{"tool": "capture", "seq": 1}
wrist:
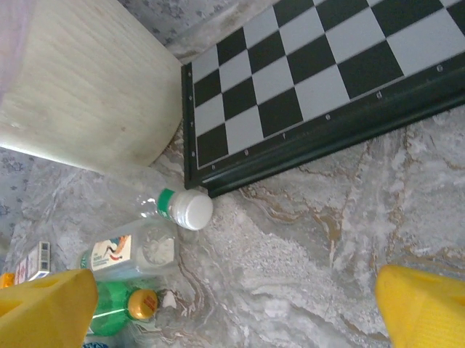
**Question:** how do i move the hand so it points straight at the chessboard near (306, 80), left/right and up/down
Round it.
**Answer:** Right by 6 cm, up by 4 cm

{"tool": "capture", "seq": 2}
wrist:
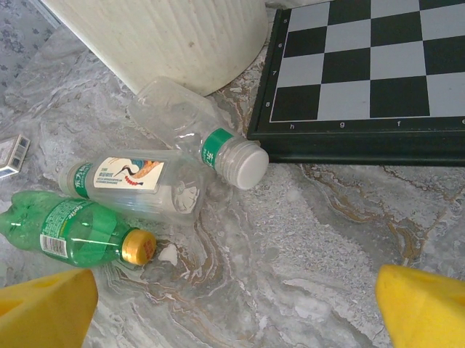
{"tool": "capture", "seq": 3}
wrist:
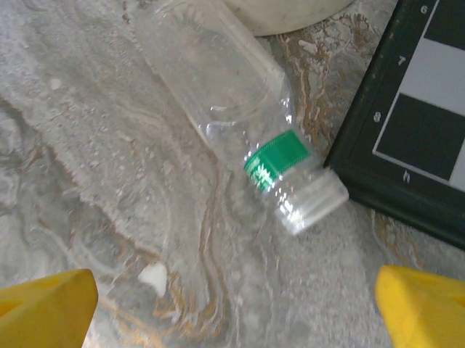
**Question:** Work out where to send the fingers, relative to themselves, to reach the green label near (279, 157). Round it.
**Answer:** Right by 2 cm, up by 2 cm, forward by 7 cm

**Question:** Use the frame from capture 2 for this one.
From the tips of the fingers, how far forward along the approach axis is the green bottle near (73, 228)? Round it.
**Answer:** 13 cm

